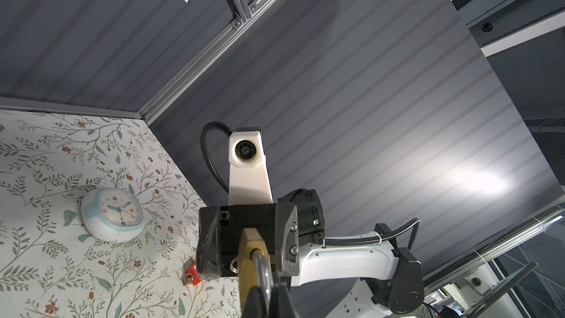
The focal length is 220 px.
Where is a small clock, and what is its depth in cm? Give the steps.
Position in the image: (111, 208)
Edge pixels: (113, 188), (113, 241)
Size in the image = 241 - 188 = 53 px
Actual size ≈ 9.7 cm
Distance from the camera = focal length * actual size / size in the image = 220 * 9.7 / 53 = 40.3 cm
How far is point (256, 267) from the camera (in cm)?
10.3
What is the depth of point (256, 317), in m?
0.074
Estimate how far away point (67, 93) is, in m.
0.498
